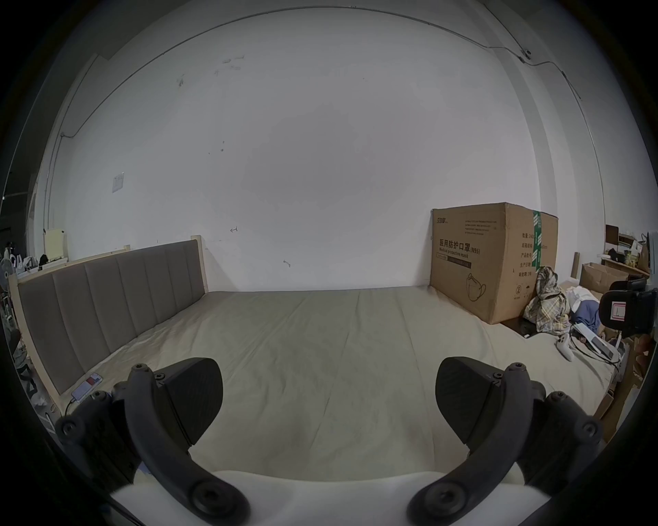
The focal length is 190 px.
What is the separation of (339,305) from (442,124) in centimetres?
136.7

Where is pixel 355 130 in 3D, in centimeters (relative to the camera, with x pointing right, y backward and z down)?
(15.5, -98.6, -80.0)

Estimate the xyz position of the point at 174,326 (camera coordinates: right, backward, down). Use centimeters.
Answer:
(-67.1, -64.1, 27.3)

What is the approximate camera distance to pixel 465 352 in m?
0.466

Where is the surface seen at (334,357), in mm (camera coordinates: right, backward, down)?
(15, -529, 275)

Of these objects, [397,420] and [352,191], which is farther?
[352,191]

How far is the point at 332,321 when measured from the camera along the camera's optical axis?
0.757 meters

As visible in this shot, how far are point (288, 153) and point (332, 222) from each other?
50.0 cm

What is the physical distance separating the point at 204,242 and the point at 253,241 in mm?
361

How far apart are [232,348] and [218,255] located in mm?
780

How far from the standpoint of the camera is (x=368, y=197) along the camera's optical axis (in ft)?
3.531

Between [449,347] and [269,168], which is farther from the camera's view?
[269,168]

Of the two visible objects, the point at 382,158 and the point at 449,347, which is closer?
the point at 449,347

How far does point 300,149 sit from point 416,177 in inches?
28.54

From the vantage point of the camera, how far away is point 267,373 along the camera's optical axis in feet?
1.473

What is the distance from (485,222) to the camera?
2.077ft

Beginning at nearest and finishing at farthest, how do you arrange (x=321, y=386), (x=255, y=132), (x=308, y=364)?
1. (x=321, y=386)
2. (x=308, y=364)
3. (x=255, y=132)

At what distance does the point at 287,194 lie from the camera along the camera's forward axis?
3.504 ft

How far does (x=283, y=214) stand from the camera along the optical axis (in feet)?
3.580

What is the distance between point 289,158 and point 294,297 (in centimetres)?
80.5

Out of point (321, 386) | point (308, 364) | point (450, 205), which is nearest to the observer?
point (321, 386)

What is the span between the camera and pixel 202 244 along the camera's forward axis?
111.1cm

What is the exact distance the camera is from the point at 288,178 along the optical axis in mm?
1048
